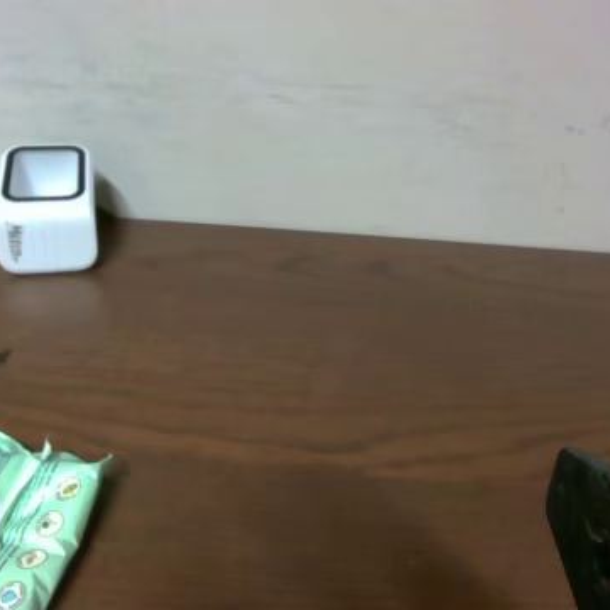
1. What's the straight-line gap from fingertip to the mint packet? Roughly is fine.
210 millimetres
